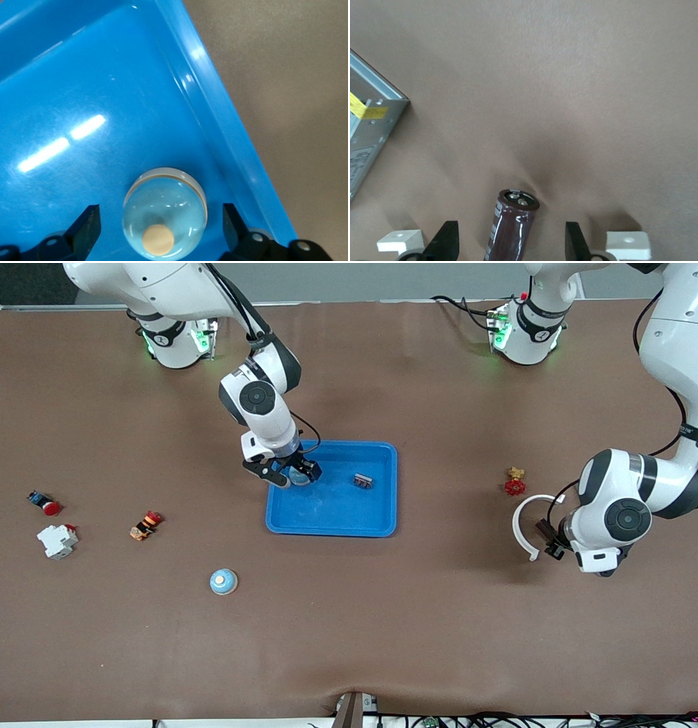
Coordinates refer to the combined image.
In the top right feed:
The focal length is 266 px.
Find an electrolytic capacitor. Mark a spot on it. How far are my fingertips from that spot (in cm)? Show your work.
Where the fingertips would meet: at (510, 242), depth ≈ 16.4 cm
Electrolytic capacitor: at (508, 238), depth ≈ 16.6 cm
Forward = object depth − fingertip depth = 16.6 − 16.4 = 0.2 cm
Right of the fingertips ≈ -0.2 cm
Down from the fingertips ≈ -0.2 cm
Total distance = √(forward² + right² + down²) = √(0.2² + (-0.2)² + (-0.2)²) = 0.3 cm
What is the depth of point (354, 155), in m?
0.195
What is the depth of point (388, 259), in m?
0.234
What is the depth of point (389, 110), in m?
0.194
